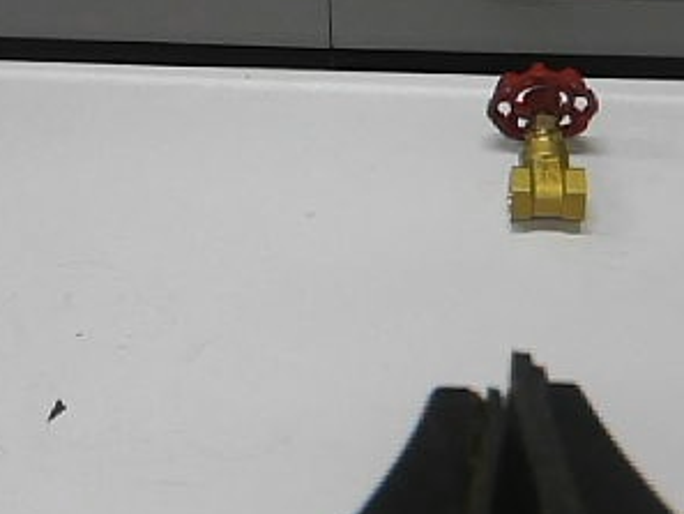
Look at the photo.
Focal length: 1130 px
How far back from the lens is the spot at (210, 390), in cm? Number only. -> 44
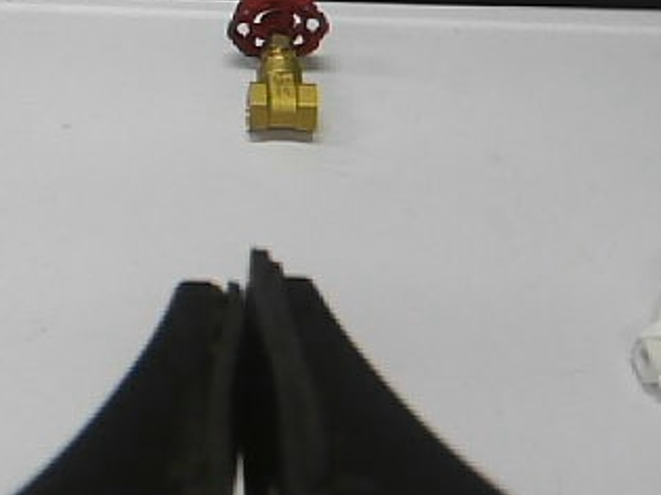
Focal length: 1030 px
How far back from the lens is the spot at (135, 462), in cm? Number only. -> 8
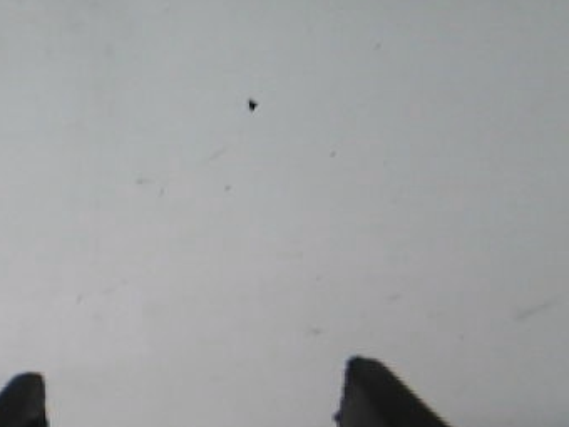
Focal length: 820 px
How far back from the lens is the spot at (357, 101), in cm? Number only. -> 36
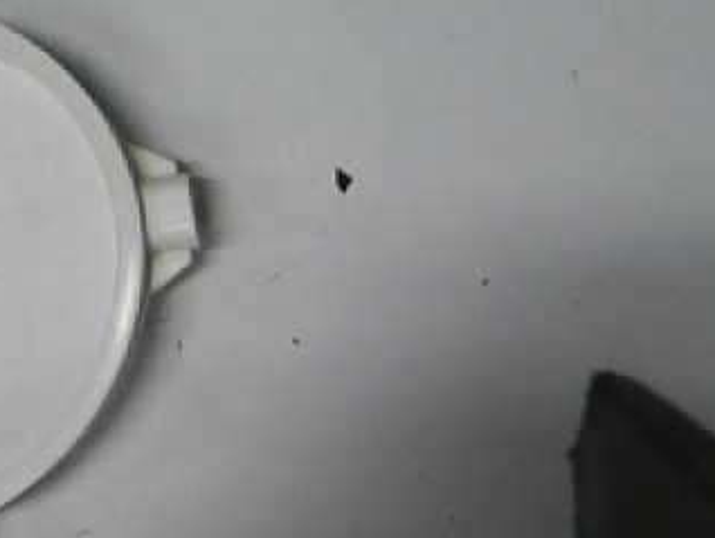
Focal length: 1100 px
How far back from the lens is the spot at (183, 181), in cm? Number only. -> 26
